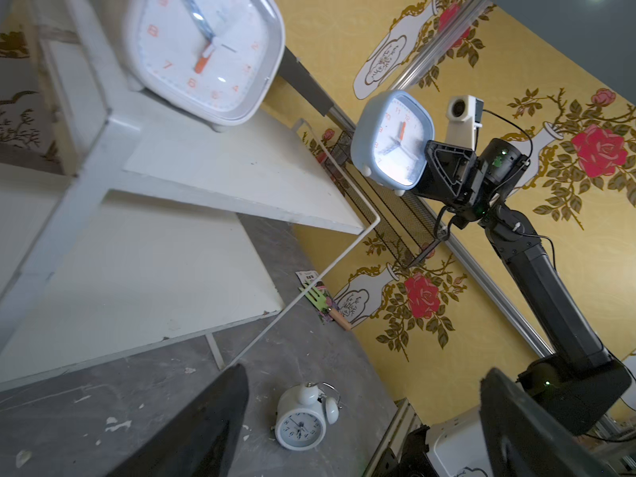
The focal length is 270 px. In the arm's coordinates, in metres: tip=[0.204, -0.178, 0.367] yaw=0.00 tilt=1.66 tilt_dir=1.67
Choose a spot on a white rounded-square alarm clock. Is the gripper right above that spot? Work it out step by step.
White rounded-square alarm clock: pixel (206, 58)
Going straight down, the gripper lands: below the picture
Error right in the picture ≈ -0.158 m
Error up in the picture ≈ 0.128 m
Picture right, in the arm's axes = (cos(yaw), sin(yaw)) = (cos(0.00), sin(0.00)) = (1.000, 0.000)
Picture up, in the arm's axes = (-sin(yaw), cos(yaw)) = (0.000, 1.000)
Move = error right × picture right + error up × picture up = -0.158 × (1.000, 0.000) + 0.128 × (0.000, 1.000) = (-0.158, 0.128) m
Goal = tip + move = (0.204, -0.178) + (-0.158, 0.128) = (0.046, -0.050) m
Length of the move = √((-0.158)² + 0.128²) = 0.203 m
Lined up (within 0.02 m)? 0.203 ≥ 0.02, so no
